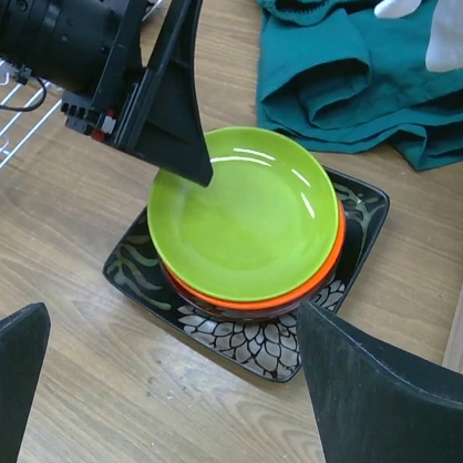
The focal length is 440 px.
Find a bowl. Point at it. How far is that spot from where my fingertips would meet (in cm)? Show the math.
Where the fingertips would meet: pixel (170, 313), depth ≈ 14.9 cm
Bowl: pixel (245, 237), depth ≈ 35.3 cm
Forward = object depth − fingertip depth = 35.3 − 14.9 = 20.4 cm
Right of the fingertips ≈ 5.2 cm
Down from the fingertips ≈ -3.5 cm
Straight-line distance = √(forward² + right² + down²) = √(20.4² + 5.2² + (-3.5)²) = 21.3 cm
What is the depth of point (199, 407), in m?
0.343
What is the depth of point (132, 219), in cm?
43.7
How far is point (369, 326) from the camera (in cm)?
34.8
